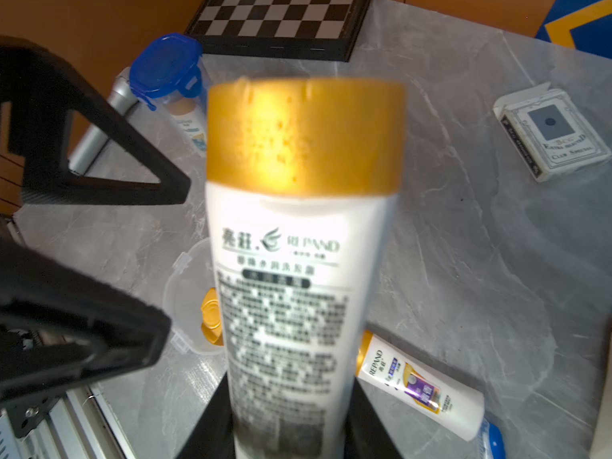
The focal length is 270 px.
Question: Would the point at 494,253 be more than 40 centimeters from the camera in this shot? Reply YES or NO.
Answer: NO.

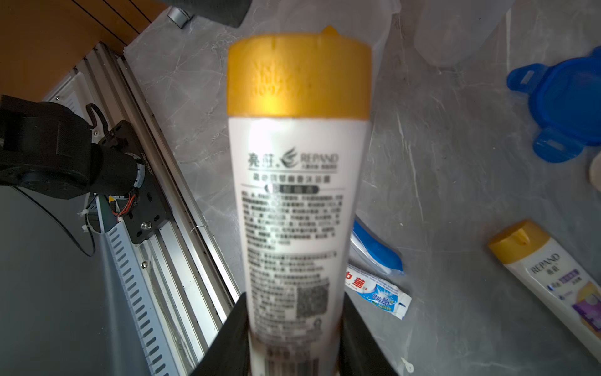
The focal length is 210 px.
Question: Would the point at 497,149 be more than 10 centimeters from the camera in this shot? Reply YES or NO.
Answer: YES.

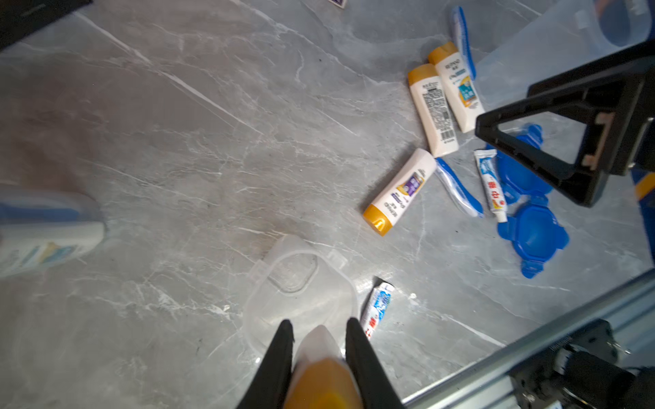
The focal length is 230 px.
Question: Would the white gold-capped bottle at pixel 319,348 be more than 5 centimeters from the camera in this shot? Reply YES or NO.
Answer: YES.

